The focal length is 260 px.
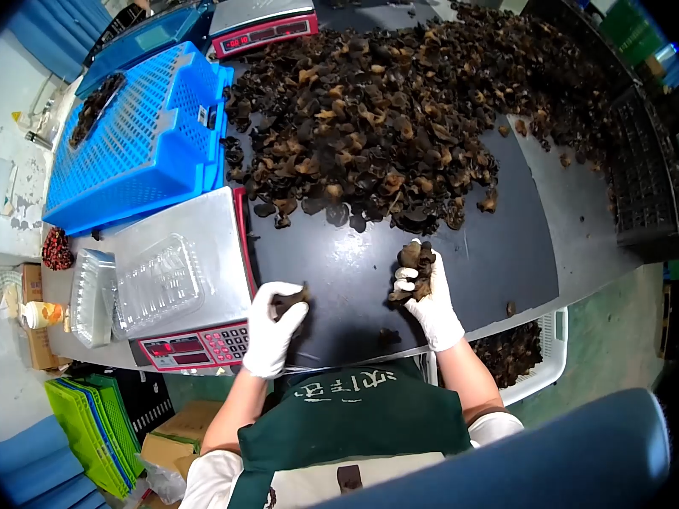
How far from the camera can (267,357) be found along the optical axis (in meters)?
0.30

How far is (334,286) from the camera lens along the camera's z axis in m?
0.47

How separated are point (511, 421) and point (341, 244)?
16.32 inches

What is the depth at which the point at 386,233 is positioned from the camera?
0.48 m

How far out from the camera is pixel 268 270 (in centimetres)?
48.1

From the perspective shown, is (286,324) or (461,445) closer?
(461,445)

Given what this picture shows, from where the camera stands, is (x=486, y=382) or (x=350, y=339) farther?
(x=350, y=339)

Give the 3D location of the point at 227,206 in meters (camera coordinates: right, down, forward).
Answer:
(-0.179, -0.078, 0.385)

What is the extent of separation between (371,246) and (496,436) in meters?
0.38

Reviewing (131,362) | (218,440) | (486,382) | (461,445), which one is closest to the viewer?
(461,445)

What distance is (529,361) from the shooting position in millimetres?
781

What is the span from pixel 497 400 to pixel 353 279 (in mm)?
336

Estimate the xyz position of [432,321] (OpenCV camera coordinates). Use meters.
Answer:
(0.139, 0.100, 0.365)

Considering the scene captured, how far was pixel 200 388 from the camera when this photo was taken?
3.914 feet

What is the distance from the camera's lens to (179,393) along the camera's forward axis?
1188 millimetres

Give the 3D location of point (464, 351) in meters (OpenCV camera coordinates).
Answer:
(0.190, 0.146, 0.343)

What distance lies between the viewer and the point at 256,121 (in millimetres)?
522

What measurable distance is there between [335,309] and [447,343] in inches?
8.28

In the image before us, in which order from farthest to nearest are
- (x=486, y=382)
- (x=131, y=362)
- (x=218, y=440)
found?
(x=131, y=362) → (x=486, y=382) → (x=218, y=440)

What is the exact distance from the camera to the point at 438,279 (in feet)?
1.21

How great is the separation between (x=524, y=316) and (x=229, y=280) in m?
0.60

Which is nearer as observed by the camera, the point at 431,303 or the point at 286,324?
the point at 286,324

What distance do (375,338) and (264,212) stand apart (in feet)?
1.06
